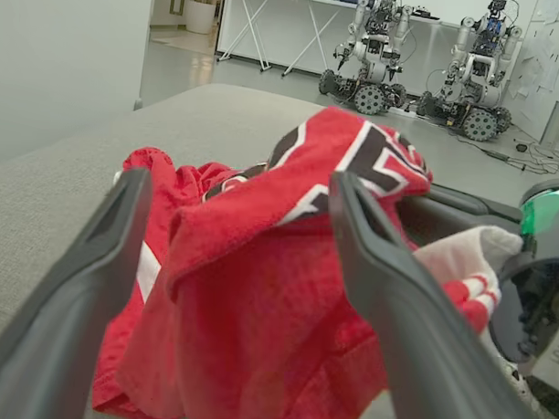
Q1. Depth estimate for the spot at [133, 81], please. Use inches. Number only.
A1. 53.4

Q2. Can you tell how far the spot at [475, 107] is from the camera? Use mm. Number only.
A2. 3297

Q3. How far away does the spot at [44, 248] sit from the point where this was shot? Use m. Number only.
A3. 0.393

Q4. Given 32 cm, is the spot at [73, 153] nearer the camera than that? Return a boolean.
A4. false

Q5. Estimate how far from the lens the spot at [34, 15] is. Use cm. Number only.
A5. 84.7

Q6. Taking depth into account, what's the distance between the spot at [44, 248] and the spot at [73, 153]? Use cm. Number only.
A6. 23.2

